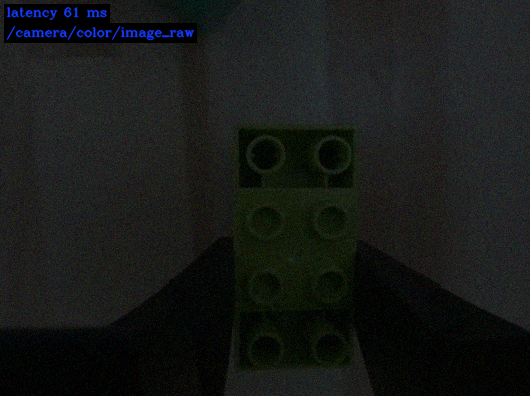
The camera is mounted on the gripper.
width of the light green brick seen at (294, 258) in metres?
0.031 m
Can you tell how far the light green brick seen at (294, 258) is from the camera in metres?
0.095 m
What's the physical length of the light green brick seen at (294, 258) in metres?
0.063 m
